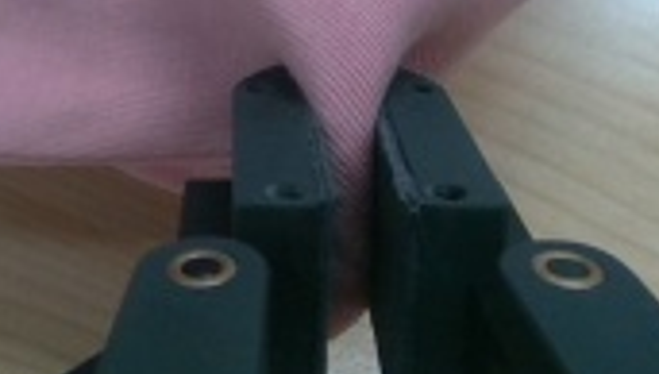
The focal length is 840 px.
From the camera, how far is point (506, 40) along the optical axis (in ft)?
0.64

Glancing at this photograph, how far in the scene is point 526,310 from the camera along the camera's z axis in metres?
0.07

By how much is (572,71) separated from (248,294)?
0.14m

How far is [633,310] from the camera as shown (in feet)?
0.22

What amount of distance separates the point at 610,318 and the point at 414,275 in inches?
0.70

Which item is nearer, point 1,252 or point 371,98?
point 371,98

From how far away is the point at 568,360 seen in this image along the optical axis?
0.204 feet

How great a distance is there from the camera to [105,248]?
148 millimetres

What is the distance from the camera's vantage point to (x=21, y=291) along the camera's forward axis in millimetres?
140

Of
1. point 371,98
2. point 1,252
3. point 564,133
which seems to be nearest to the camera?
point 371,98

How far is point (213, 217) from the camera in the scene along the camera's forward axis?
0.09m

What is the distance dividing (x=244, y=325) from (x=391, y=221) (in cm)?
2.4

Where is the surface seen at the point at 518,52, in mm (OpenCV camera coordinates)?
(43, -31, 194)

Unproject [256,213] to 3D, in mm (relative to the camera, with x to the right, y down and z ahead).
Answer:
(-7, 2, 76)

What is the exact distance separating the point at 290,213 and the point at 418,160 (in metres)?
0.01

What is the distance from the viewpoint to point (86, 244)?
14.7cm

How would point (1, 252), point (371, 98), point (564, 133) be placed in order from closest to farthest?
point (371, 98), point (1, 252), point (564, 133)

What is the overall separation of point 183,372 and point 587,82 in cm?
15.3

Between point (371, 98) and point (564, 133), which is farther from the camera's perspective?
point (564, 133)

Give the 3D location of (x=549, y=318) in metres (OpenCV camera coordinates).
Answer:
(0.017, 0.010, 0.067)

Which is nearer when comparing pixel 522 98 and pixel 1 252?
pixel 1 252

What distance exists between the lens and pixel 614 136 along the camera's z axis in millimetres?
183

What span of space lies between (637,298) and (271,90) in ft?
0.15
